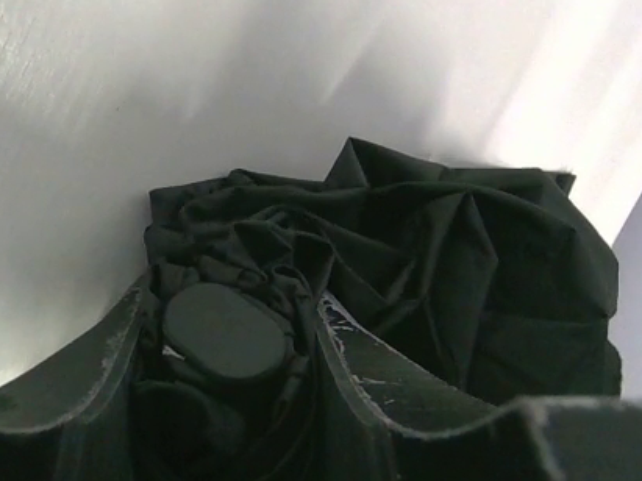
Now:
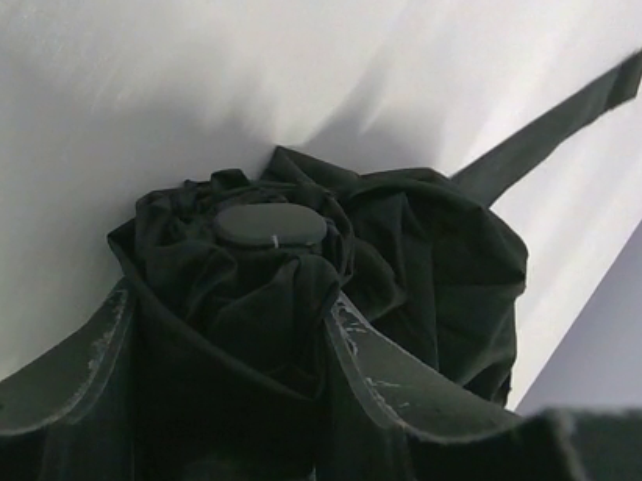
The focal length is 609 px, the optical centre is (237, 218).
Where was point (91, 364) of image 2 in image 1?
on the gripper
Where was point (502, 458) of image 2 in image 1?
on the gripper
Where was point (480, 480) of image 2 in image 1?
on the gripper
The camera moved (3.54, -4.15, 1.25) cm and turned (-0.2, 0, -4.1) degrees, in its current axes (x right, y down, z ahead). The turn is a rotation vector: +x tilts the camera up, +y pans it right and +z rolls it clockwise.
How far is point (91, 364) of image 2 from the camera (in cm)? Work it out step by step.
Same point in image 1: it moves with the camera, so can't triangulate
Depth by eye ≈ 9.4 cm
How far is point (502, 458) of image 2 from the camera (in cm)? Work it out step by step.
Same point in image 1: it moves with the camera, so can't triangulate
Depth by eye ≈ 4.3 cm
